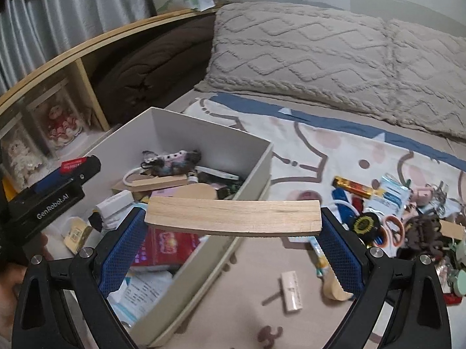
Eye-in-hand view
depth from camera for the small white tube at <291, 289> Answer: 19.8 cm
The flat wooden strip at <233, 216> less wide than 3 cm? Answer: Yep
